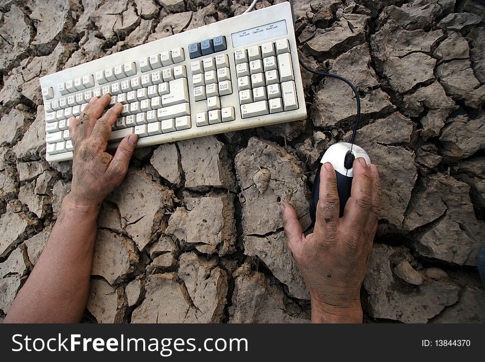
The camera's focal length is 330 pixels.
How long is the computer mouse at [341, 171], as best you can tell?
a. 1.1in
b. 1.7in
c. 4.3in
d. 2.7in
c.
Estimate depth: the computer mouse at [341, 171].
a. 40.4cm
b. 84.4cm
a.
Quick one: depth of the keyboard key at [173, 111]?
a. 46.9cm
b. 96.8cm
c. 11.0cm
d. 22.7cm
a.
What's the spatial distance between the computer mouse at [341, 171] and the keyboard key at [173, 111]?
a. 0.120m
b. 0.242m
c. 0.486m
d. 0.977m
b.
